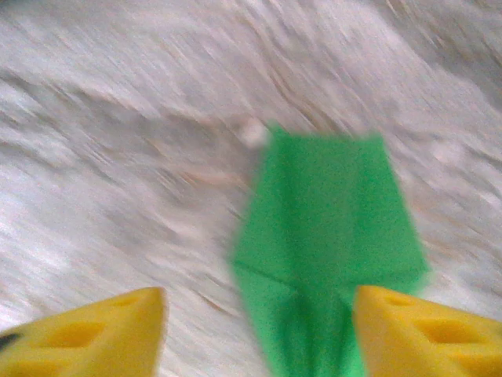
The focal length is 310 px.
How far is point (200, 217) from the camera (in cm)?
19.8
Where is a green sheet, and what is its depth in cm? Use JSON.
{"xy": [328, 229], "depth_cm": 19.6}
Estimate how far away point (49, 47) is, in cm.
21.6
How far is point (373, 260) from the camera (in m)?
0.195
